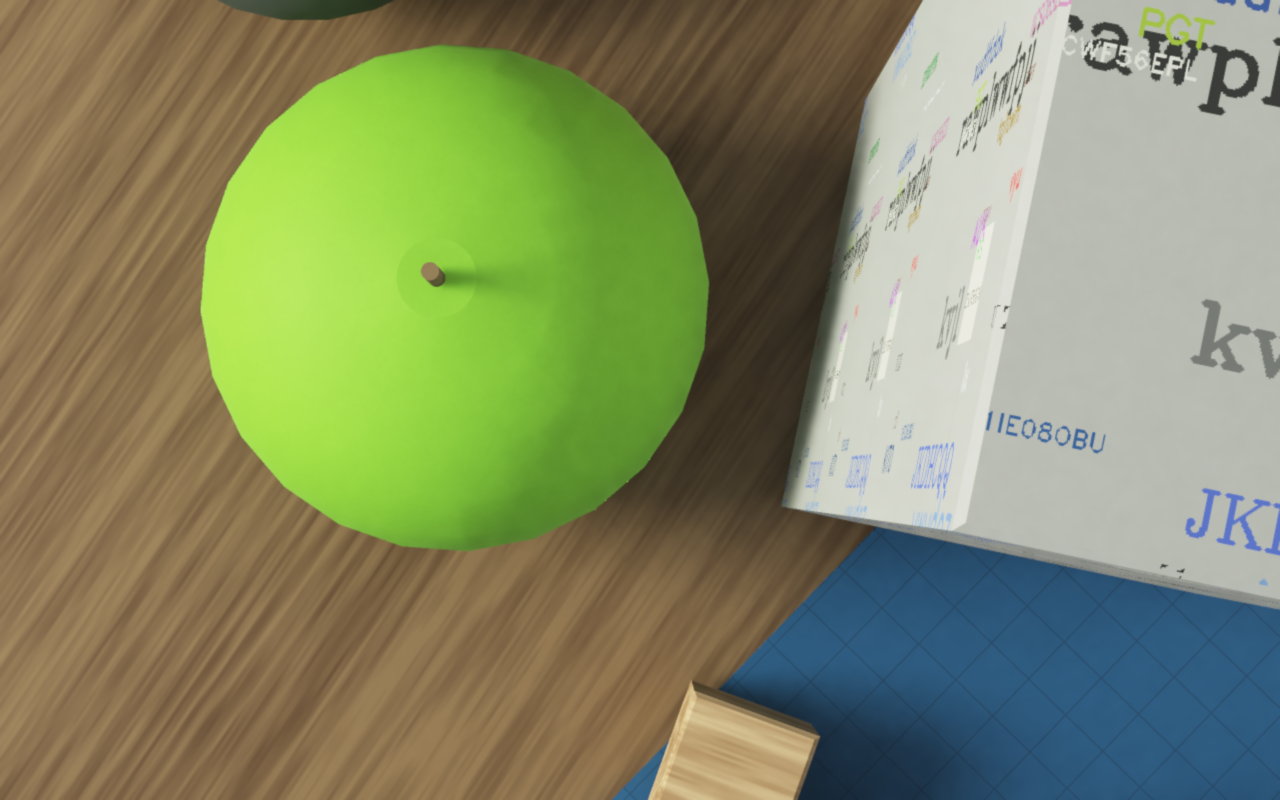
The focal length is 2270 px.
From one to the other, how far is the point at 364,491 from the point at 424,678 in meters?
0.066

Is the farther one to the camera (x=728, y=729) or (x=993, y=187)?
(x=728, y=729)

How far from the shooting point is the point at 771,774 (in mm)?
361

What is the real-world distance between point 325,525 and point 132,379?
41mm

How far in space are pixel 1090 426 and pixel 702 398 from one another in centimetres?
21.6

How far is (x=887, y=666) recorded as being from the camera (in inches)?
15.08

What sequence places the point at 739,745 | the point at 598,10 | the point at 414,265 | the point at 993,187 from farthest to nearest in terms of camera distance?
the point at 598,10 > the point at 739,745 > the point at 414,265 > the point at 993,187

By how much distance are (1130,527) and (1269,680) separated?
225 millimetres

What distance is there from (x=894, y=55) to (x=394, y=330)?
86mm

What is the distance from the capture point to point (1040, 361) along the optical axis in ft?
0.566

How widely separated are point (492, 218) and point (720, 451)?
0.085 m

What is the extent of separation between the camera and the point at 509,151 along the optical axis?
32.1 centimetres

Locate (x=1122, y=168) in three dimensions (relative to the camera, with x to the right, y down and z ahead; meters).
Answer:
(0.037, -0.018, 0.173)

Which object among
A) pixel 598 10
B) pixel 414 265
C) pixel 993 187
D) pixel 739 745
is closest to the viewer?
pixel 993 187

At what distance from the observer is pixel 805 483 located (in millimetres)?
338

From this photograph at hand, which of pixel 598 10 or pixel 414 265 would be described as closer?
pixel 414 265

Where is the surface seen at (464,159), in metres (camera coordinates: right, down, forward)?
(-0.025, -0.034, 0.319)

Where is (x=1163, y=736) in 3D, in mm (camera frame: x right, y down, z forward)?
(88, 57, 382)

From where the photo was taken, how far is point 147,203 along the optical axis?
15.29 inches

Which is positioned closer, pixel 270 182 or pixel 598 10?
pixel 270 182

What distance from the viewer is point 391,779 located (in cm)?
38.5

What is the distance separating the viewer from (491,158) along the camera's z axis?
320 millimetres

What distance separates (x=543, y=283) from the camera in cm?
31.8
